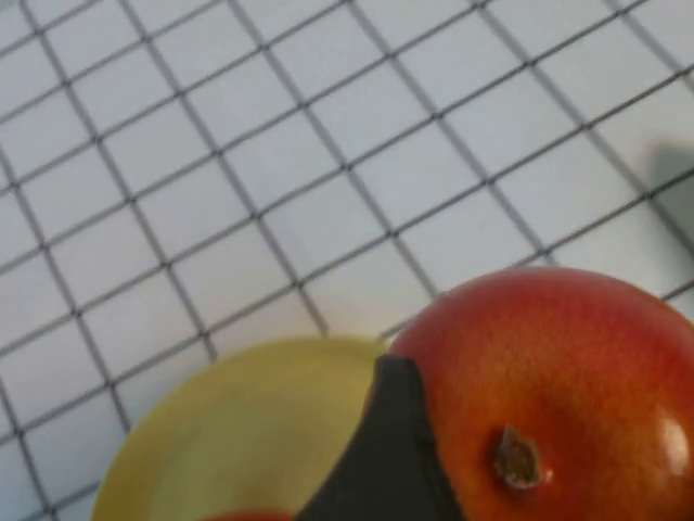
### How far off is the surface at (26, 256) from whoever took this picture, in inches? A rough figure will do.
About 13 inches.

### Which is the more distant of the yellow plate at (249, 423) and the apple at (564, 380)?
I think the yellow plate.

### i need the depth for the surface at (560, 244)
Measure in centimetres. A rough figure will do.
Depth: 26 centimetres.

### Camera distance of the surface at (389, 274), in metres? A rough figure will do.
Somewhere near 0.28 metres.

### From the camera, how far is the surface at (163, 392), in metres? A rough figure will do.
It's 0.29 metres away.

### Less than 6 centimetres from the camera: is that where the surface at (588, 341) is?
No

